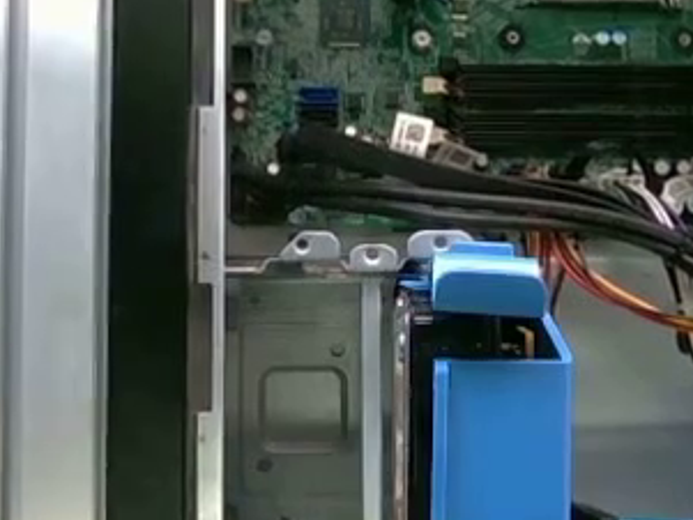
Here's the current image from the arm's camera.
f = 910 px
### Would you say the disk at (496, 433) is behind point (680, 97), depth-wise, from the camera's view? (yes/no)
no

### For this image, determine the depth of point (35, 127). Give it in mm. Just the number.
398

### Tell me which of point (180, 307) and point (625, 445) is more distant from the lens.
point (625, 445)

